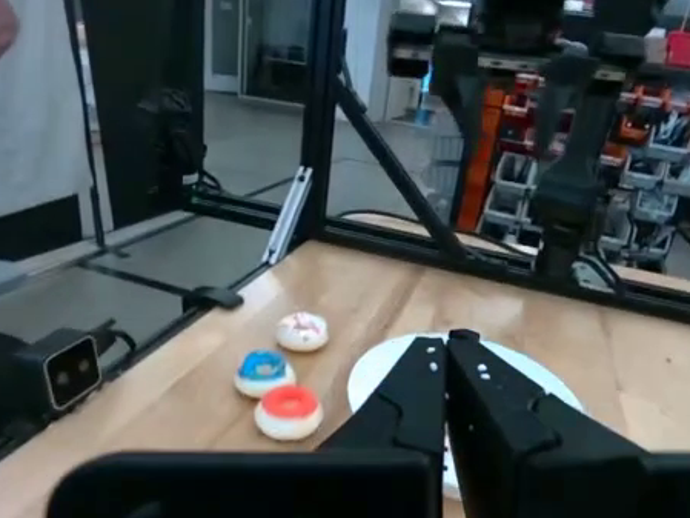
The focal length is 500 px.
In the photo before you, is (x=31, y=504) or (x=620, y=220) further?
(x=620, y=220)

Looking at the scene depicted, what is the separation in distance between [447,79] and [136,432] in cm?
33.4

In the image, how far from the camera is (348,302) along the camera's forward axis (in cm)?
58.3

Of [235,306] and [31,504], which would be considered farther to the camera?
[235,306]

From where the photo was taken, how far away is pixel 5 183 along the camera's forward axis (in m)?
2.260

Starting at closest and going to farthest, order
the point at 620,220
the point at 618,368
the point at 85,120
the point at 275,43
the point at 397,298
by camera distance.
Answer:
the point at 618,368 < the point at 397,298 < the point at 620,220 < the point at 85,120 < the point at 275,43

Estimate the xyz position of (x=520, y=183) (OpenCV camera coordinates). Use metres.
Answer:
(0.762, -0.326, 2.091)

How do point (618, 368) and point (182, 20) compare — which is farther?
point (182, 20)

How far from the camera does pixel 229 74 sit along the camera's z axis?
15.580ft

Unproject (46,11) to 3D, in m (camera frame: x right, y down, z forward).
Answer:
(-1.313, -1.099, 2.342)

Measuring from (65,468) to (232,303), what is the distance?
235 mm

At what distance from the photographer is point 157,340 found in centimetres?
47.9

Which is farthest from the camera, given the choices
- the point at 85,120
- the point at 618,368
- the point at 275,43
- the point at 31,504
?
the point at 275,43

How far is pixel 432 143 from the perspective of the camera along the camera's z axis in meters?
2.666

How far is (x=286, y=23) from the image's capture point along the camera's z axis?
4580 millimetres

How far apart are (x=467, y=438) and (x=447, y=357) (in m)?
0.015

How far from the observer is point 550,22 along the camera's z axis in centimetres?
33.1

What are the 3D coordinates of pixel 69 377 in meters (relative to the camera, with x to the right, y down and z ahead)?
(-0.196, 0.085, 0.376)

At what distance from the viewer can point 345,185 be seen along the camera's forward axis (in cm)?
332.1

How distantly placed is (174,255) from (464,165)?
1.598 m

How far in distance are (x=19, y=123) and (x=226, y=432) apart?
2430mm

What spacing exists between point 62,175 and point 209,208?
2060mm

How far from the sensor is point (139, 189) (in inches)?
116.56
